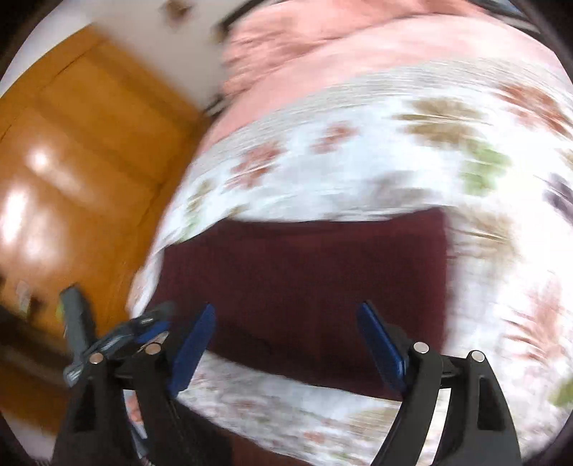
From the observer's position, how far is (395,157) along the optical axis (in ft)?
0.84

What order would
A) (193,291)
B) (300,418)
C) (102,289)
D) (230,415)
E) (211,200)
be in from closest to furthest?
(300,418) < (230,415) < (193,291) < (211,200) < (102,289)

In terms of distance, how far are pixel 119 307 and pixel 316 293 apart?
5.917ft

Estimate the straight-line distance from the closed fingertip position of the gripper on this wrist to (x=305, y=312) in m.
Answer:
0.11

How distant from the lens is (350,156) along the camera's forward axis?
306 millimetres

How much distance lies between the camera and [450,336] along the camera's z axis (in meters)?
0.14

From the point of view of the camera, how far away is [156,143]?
1.65 m

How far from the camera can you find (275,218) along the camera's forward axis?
342mm

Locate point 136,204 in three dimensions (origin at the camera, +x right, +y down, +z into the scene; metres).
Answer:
(-1.263, -0.340, 1.516)

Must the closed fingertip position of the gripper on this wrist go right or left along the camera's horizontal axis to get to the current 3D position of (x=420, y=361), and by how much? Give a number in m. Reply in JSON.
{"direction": "right", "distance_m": 0.048}

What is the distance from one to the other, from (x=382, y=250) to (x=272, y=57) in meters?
1.23

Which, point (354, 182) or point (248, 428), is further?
point (354, 182)

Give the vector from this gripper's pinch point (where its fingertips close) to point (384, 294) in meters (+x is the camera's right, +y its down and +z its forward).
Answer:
(0.089, 0.009, 0.058)

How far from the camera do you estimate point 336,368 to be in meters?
0.18

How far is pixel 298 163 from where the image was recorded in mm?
374

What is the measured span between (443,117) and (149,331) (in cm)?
47.7

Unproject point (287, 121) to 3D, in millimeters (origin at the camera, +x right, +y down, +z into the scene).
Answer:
(2, -301, 479)

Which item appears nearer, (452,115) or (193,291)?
(452,115)

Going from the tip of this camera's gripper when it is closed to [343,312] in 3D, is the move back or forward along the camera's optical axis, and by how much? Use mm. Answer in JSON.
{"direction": "forward", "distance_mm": 75}

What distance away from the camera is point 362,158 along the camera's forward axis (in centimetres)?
29.0

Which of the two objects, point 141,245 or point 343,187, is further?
point 141,245

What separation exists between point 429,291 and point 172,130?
2381 millimetres

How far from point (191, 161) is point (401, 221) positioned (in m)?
2.20

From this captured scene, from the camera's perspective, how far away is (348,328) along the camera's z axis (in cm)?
19.3

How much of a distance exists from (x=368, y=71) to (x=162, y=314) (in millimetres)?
646

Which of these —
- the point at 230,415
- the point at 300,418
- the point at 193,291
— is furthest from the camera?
the point at 193,291

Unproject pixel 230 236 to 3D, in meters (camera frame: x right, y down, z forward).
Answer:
(-0.097, -0.015, 0.373)
